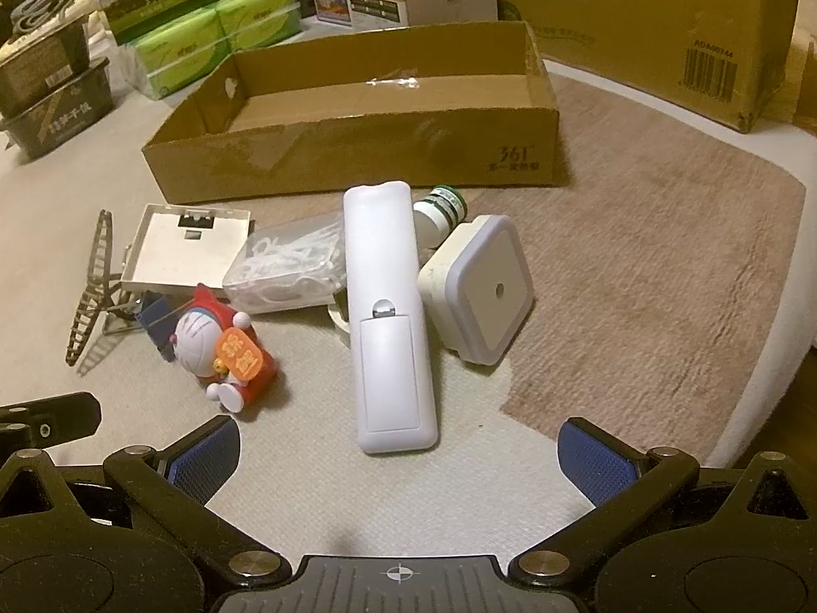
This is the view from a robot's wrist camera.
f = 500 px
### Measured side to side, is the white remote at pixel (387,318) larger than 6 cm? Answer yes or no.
No

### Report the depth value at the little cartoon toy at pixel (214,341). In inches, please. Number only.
9.9

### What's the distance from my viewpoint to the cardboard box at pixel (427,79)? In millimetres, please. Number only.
494

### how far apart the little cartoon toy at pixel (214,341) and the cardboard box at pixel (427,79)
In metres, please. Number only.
0.378

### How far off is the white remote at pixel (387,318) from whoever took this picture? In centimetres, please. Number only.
23.9

